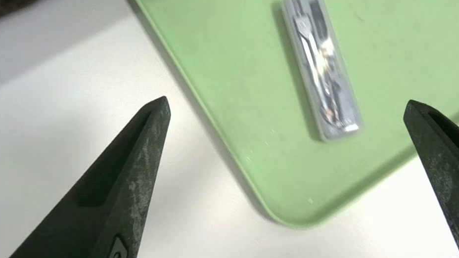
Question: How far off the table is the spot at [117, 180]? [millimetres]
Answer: 173 mm.

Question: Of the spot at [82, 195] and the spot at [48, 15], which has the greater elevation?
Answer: The spot at [82, 195].

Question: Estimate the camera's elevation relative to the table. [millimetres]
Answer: 258 mm.

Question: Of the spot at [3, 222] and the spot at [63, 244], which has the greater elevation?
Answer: The spot at [63, 244].

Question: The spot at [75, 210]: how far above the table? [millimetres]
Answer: 180 mm.

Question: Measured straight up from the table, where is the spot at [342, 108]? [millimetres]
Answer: 15 mm.

